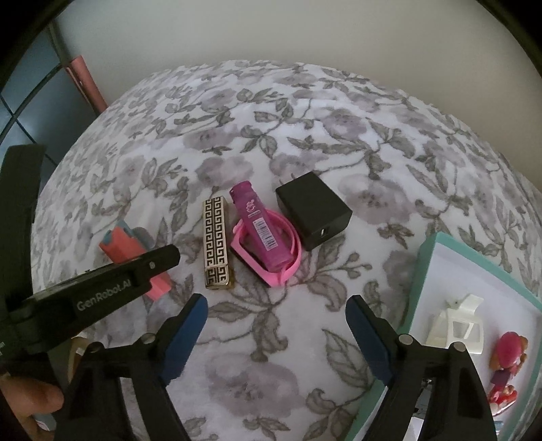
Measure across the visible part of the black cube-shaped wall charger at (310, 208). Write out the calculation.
Real size ~ 4.2 cm
Edges: (290, 221), (335, 193)
Size in pixels = sqrt((335 - 290)**2 + (221 - 193)**2) = 53 px
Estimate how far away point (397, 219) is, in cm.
17.1
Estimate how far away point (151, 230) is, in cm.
19.5
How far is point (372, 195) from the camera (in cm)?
18.3
